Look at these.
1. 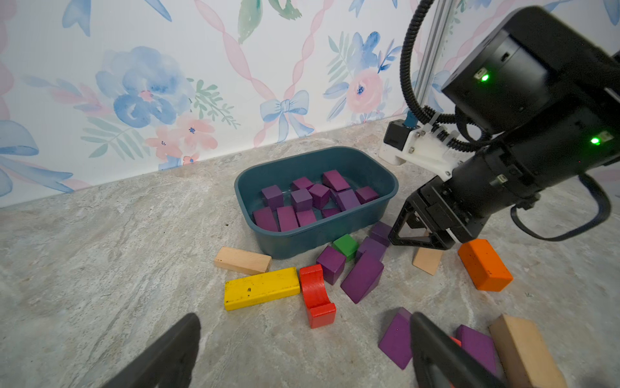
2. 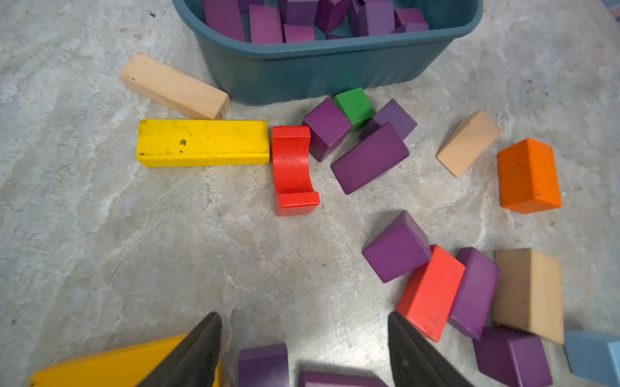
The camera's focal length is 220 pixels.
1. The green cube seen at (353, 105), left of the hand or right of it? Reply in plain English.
To line up with the green cube seen at (353, 105), the gripper must shift right.
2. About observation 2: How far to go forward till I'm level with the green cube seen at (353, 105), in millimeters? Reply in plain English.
The green cube seen at (353, 105) lies ahead of the gripper tips, along the gripper axis, by 143 mm.
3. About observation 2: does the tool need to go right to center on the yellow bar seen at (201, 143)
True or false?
false
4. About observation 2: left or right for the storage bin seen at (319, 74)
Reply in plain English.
To grasp the storage bin seen at (319, 74), the jaws have to slide right.
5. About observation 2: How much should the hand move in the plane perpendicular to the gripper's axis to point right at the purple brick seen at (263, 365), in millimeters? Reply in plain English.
For the TCP to aim directly at the purple brick seen at (263, 365), the required in-plane correction is 26 mm left and 56 mm down.
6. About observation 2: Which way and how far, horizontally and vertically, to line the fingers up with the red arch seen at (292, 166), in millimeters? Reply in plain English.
In the wrist camera view, aligning the jaws with the red arch seen at (292, 166) takes a move of 11 mm left and 32 mm up.
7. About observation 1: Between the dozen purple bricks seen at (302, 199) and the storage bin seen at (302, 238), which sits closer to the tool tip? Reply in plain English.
The hand is nearer to either the dozen purple bricks seen at (302, 199) or the storage bin seen at (302, 238), and that one is the storage bin.
